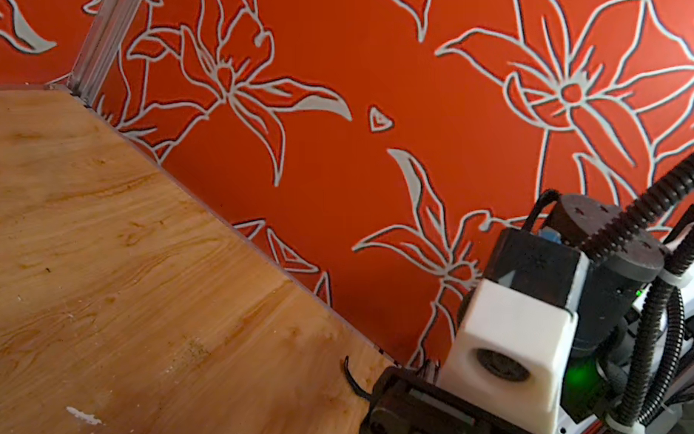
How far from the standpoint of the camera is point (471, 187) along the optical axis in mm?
751

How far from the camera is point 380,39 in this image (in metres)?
0.737

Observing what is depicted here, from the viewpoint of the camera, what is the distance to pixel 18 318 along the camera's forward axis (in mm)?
455

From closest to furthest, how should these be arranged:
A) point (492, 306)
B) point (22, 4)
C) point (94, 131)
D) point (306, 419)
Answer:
point (492, 306) → point (306, 419) → point (22, 4) → point (94, 131)

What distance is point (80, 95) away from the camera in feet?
2.797

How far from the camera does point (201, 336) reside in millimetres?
568

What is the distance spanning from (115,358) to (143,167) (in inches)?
14.21

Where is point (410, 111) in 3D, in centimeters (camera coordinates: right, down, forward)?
(10.0, -15.0, 75.0)

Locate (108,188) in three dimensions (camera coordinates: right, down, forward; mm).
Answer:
(-311, -36, 678)

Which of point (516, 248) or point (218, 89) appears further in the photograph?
point (218, 89)

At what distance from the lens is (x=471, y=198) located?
755 mm

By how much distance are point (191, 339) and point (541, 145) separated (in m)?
0.527

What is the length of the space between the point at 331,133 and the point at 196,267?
0.934 feet

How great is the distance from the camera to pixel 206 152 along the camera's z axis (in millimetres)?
858

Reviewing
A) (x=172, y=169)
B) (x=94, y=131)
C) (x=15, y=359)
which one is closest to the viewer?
(x=15, y=359)

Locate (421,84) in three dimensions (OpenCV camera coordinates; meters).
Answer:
(0.114, -0.185, 0.736)

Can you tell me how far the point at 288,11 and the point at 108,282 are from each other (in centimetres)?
45.1

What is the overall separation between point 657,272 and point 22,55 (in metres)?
0.814

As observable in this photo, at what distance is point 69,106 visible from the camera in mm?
775

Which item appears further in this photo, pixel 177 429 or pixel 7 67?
pixel 7 67

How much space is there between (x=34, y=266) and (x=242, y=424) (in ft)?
0.817

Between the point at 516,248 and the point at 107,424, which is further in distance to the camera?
the point at 107,424

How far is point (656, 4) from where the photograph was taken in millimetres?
628
